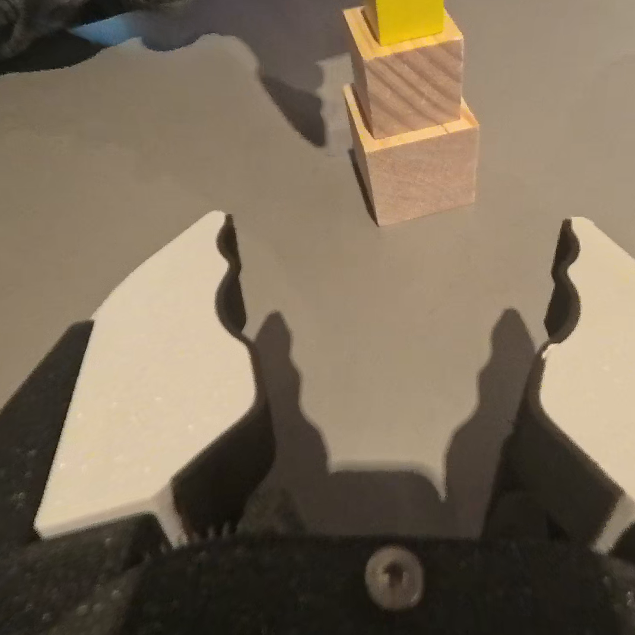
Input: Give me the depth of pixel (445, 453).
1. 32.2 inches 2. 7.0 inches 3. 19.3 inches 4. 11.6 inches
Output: 2. 7.0 inches
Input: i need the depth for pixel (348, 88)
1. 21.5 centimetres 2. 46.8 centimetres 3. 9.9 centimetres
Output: 1. 21.5 centimetres
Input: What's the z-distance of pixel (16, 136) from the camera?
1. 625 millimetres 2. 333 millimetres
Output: 2. 333 millimetres
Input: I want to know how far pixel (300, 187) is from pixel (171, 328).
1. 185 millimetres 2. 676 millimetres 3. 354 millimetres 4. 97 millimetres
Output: 1. 185 millimetres
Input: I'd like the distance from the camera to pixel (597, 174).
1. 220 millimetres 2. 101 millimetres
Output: 1. 220 millimetres
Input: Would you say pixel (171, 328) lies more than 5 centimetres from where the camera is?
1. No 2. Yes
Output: 2. Yes
